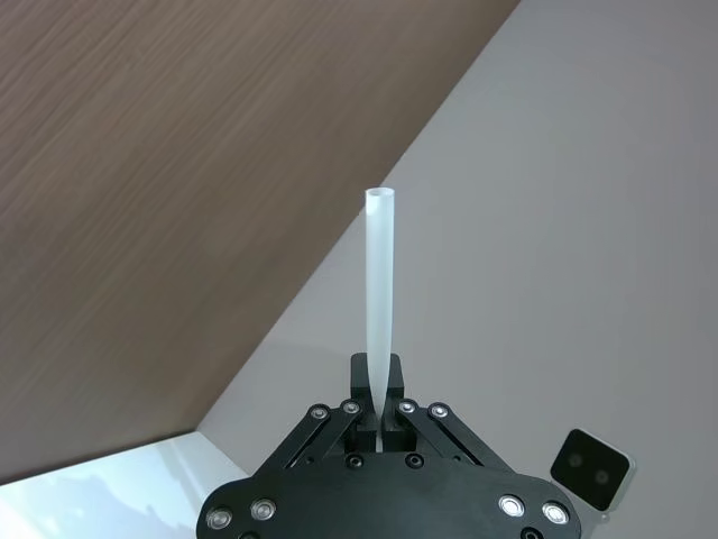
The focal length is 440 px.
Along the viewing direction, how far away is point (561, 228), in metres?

Approximately 0.757 m

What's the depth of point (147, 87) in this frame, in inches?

Approximately 10.6 in

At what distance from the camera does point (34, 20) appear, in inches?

Approximately 7.8 in

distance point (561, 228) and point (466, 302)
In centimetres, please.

Approximately 20.8 cm

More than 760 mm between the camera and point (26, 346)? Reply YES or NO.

NO

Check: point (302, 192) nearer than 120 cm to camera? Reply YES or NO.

YES

